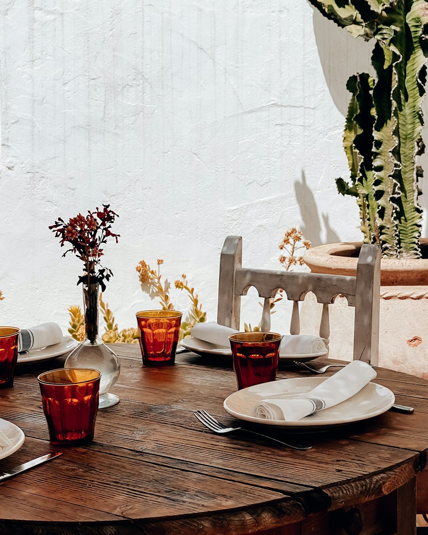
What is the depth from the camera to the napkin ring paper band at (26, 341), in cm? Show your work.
Edge pixels: (26, 329), (25, 352)
True span across the view: about 4.4 cm
Apparent span = sqrt((26 - 25)^2 + (352 - 329)^2) = 23 px
Focal length: about 1350 px
Depth = focal length * true span / apparent span = 1350 * 4.4 / 23 = 258.3 cm
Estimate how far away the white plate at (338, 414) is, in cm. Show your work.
Edge pixels: (223, 403), (393, 403)
True span across the view: about 27.6 cm
Apparent span = 393 - 223 = 170 px
Depth = focal length * true span / apparent span = 1350 * 27.6 / 170 = 219.2 cm
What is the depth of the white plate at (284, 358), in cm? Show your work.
Edge pixels: (180, 343), (322, 356)
True span across the view: about 27.1 cm
Apparent span = sqrt((322 - 180)^2 + (356 - 343)^2) = 143 px
Depth = focal length * true span / apparent span = 1350 * 27.1 / 143 = 255.8 cm
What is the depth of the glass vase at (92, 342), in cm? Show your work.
Edge pixels: (83, 285), (116, 404)
True span across the view: about 20.7 cm
Apparent span = sqrt((116 - 83)^2 + (404 - 285)^2) = 123 px
Depth = focal length * true span / apparent span = 1350 * 20.7 / 123 = 227.2 cm
